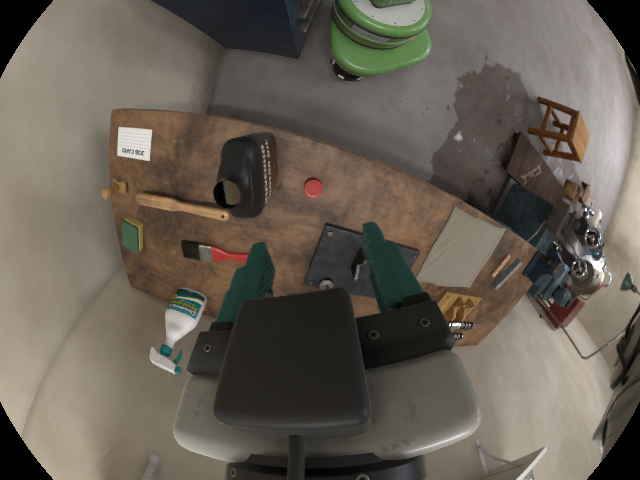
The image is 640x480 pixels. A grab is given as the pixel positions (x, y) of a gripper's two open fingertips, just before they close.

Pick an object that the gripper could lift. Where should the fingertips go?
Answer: [[298, 186], [327, 186]]

